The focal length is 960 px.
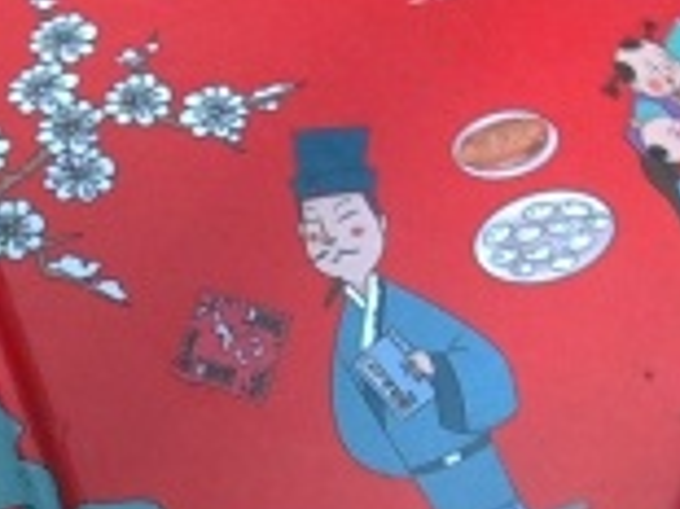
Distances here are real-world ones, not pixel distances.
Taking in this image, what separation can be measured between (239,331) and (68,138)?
2.7 centimetres

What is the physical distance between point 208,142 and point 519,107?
0.034 m

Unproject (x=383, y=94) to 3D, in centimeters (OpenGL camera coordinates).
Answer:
(0.5, 1.7, -10.4)

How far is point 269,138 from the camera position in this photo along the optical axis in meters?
0.100

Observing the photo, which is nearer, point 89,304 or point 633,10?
point 89,304

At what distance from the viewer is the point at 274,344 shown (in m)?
0.090

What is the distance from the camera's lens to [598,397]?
0.093 m

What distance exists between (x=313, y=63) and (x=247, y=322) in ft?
0.102

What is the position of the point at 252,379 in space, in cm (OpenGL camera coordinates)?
(-0.8, -1.2, -8.8)

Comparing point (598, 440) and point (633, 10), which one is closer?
point (598, 440)

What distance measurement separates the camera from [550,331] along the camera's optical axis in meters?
0.095

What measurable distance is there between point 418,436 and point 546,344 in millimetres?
16

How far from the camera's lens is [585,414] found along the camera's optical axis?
0.303 feet

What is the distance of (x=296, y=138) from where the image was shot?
100mm

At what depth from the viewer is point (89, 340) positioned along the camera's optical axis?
8.7 cm

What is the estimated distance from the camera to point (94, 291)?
0.293ft

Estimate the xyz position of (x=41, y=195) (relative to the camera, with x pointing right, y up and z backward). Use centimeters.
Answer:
(-2.9, 0.6, -9.3)

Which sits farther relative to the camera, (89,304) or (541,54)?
(541,54)

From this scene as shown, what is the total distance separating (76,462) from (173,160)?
0.105ft

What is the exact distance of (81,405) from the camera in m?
0.085
